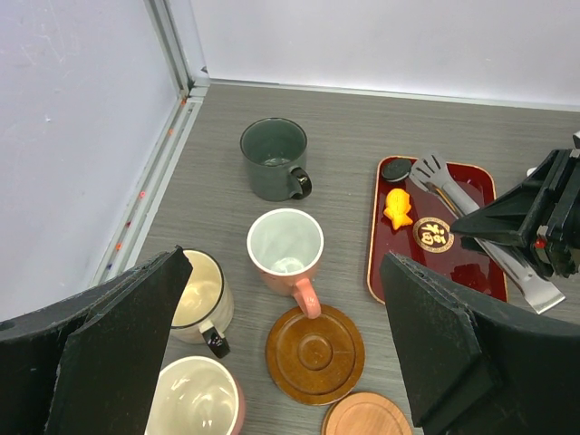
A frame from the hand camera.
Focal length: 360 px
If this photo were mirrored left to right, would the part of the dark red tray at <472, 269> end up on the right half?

no

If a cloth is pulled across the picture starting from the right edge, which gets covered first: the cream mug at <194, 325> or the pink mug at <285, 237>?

the pink mug

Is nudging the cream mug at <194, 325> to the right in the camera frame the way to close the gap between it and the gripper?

yes

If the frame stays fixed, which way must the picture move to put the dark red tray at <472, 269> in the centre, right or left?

left

